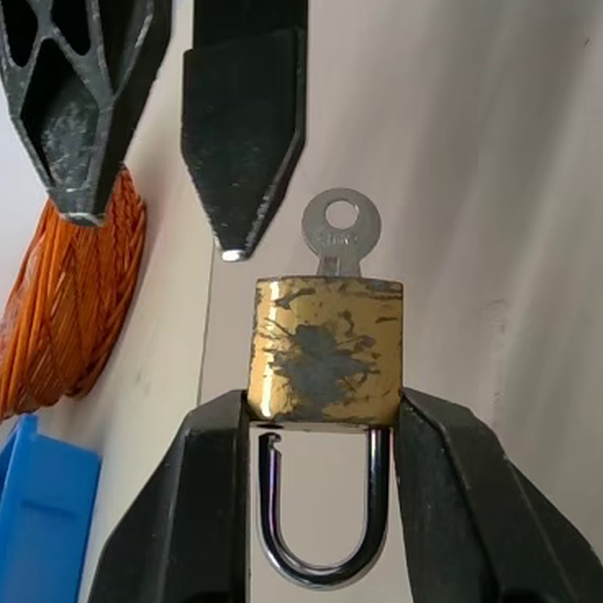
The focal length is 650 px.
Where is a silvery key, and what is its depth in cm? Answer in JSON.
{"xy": [338, 235], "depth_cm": 10.8}
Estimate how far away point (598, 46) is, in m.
0.143
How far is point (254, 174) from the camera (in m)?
0.119
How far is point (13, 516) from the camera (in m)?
0.376
